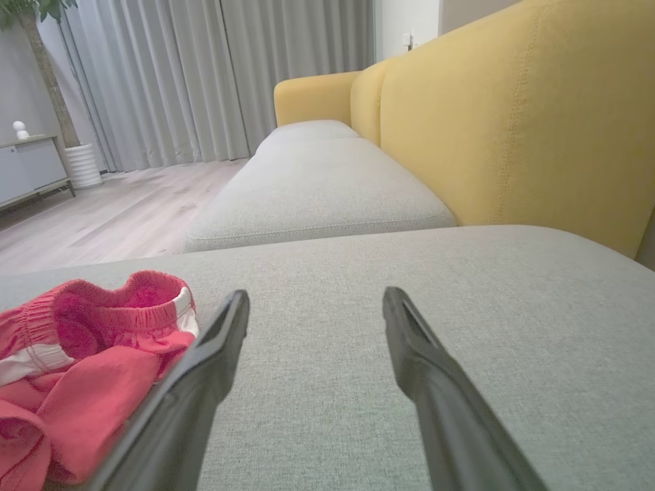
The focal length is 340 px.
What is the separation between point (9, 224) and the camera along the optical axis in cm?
217.6

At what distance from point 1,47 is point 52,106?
54.5 cm

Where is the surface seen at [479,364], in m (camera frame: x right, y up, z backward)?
(0.108, -0.085, -0.237)

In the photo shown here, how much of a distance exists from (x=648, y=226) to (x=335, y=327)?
0.690 meters

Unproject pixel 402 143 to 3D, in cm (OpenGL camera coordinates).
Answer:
(25.2, 34.2, -117.4)

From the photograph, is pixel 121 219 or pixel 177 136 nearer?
pixel 121 219

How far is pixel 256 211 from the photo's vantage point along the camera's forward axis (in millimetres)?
696

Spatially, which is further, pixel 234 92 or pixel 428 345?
pixel 234 92

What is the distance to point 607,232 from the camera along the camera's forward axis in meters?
0.616

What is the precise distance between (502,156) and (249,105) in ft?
11.491

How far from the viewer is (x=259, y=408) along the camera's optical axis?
0.692 feet

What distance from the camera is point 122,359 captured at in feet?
0.665

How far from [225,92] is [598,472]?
3983 mm

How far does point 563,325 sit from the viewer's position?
0.270 meters

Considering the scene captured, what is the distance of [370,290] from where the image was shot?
328mm

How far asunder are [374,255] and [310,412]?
0.231 meters

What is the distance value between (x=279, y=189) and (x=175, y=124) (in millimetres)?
3462

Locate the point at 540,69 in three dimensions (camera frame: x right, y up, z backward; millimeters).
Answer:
(318, 262, -526)

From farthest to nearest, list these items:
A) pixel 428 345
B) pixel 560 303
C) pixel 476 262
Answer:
pixel 476 262, pixel 560 303, pixel 428 345

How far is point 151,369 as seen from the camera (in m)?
0.210

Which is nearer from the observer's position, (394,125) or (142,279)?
(142,279)

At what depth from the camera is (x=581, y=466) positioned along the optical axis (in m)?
0.170

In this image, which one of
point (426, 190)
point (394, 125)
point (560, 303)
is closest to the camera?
point (560, 303)
